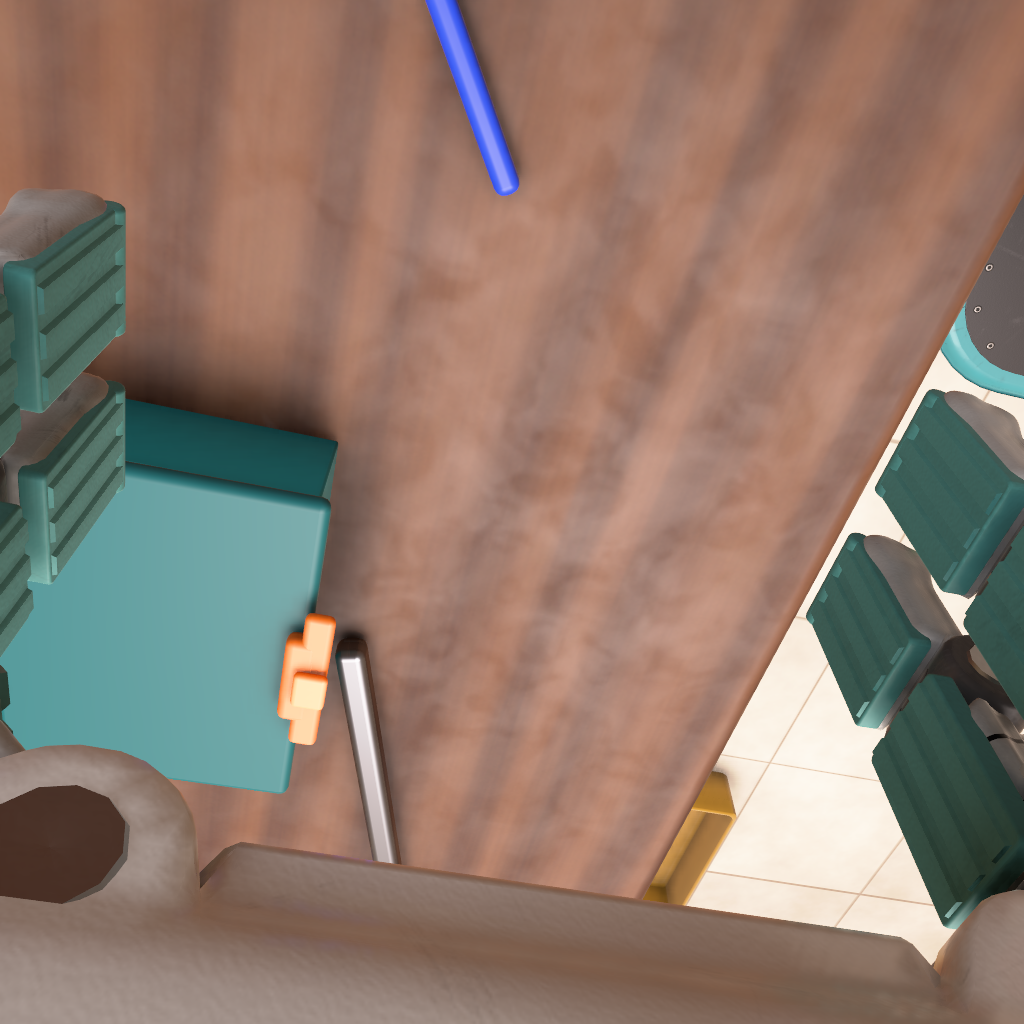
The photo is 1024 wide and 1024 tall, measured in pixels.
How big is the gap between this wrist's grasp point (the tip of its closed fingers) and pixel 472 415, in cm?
26.1

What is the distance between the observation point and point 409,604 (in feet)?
1.54

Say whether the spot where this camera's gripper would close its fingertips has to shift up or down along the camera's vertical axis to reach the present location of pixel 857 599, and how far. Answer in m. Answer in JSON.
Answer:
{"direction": "down", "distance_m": 0.026}

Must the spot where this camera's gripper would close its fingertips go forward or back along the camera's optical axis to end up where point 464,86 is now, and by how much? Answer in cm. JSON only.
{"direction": "forward", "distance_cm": 17.4}

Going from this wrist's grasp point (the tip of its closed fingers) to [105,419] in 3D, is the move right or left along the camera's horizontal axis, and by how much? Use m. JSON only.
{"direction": "left", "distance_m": 0.060}

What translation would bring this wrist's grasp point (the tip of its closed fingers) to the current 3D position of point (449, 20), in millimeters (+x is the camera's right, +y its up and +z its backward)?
(-21, 153, -163)

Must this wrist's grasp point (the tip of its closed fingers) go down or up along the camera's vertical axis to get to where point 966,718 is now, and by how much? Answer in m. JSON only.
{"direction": "down", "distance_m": 0.040}

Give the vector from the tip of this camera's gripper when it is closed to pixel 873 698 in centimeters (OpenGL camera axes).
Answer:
(5.6, -4.1, 0.6)

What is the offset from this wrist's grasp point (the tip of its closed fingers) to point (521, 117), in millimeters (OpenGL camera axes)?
(3, 132, -189)

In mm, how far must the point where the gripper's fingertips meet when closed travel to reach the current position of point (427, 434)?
268

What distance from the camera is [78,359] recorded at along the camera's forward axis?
12.1 centimetres

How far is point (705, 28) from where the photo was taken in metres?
0.32

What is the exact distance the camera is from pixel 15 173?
34.9cm

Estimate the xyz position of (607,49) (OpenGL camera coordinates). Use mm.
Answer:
(34, 162, -325)

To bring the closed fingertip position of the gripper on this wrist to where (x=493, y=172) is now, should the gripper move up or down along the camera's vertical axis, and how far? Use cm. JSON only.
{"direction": "up", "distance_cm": 11.2}

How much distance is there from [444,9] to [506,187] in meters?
0.06

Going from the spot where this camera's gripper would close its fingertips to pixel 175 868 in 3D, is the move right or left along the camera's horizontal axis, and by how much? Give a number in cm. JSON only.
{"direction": "left", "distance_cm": 1.8}

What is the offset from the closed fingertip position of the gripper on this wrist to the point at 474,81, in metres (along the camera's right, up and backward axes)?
(-0.013, 0.137, -0.173)
